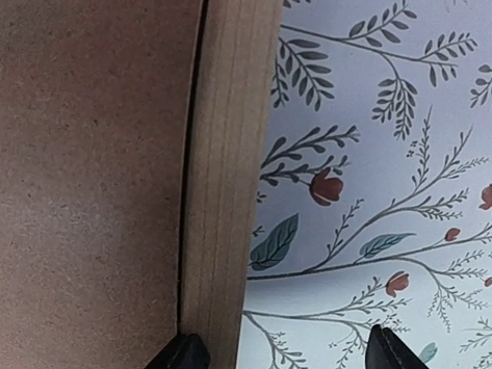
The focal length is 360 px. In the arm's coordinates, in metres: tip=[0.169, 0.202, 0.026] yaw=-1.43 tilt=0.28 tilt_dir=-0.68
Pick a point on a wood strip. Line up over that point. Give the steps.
Wood strip: pixel (230, 106)
Where the gripper would land: (261, 292)
Gap right in the picture ~ -0.009 m
Gap up in the picture ~ 0.068 m
Picture right, in the arm's axes = (cos(yaw), sin(yaw)) = (cos(-1.43), sin(-1.43)) = (0.140, -0.990)
Picture up, in the arm's axes = (-sin(yaw), cos(yaw)) = (0.990, 0.140)
Move = gap right * picture right + gap up * picture up = -0.009 * (0.140, -0.990) + 0.068 * (0.990, 0.140) = (0.066, 0.018) m
Goal = tip + move = (0.169, 0.202) + (0.066, 0.018) = (0.235, 0.220) m
Length of the move = sqrt(0.066**2 + 0.018**2) = 0.068 m
Lined up already (within 0.02 m)? 0.068 >= 0.02, so no
